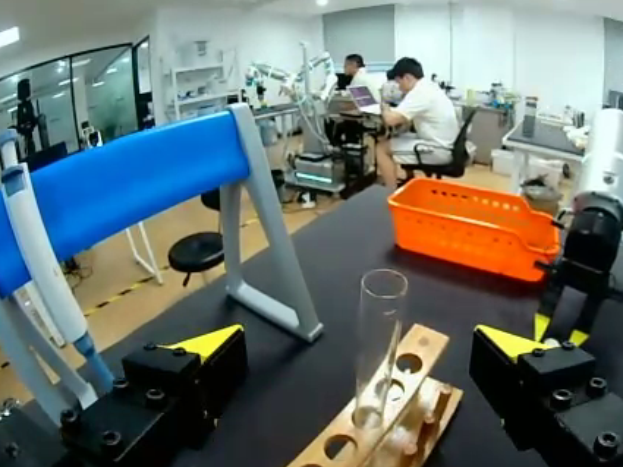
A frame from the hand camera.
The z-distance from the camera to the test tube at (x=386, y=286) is 14 cm.
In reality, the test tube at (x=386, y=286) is 2 cm wide.
